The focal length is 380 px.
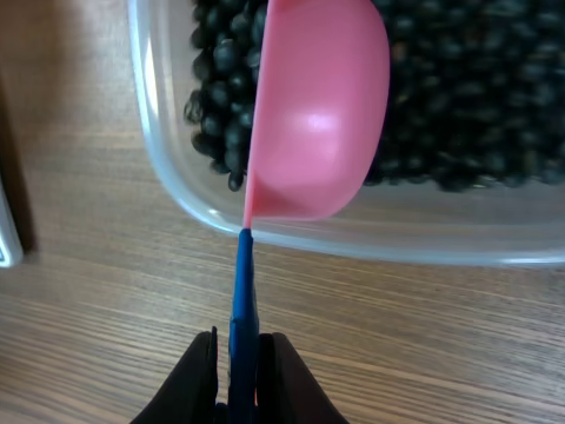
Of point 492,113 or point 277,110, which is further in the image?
point 492,113

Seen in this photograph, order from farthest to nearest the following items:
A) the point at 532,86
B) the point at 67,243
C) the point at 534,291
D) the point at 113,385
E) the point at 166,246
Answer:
the point at 113,385 > the point at 67,243 > the point at 166,246 > the point at 534,291 > the point at 532,86

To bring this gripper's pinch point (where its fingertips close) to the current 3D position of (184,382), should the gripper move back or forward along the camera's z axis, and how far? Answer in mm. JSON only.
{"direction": "back", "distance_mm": 28}

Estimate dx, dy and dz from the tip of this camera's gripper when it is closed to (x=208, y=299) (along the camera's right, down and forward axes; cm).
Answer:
(-3.7, 2.2, 14.7)

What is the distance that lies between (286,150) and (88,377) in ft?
0.986

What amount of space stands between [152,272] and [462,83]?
0.203m

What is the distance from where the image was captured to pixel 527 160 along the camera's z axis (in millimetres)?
139

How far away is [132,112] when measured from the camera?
216 millimetres

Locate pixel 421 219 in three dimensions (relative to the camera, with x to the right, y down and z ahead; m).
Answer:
(0.067, 0.004, 0.191)

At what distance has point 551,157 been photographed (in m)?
0.135

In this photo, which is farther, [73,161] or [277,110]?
[73,161]

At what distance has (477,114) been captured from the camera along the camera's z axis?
5.66 inches

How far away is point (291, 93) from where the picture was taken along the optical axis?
0.098 m

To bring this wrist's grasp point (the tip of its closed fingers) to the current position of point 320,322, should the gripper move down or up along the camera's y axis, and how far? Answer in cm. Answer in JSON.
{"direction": "down", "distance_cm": 2.9}

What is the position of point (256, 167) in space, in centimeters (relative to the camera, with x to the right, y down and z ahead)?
(-0.7, -1.2, 10.1)

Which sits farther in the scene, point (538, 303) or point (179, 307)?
point (179, 307)

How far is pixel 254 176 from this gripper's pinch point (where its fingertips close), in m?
0.045

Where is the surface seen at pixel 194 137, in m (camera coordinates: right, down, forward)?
(-0.034, -0.029, 0.143)

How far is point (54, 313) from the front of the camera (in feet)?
0.950

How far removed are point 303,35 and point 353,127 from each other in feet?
0.087

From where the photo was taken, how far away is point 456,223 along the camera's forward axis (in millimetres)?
187

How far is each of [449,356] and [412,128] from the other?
126 mm

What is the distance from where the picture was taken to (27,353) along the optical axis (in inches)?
12.51

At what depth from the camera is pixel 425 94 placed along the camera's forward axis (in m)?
0.150

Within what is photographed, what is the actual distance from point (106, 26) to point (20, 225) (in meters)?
0.166

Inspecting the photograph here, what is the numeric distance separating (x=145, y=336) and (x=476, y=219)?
223 millimetres

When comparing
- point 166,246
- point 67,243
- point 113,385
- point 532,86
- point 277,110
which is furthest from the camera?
point 113,385
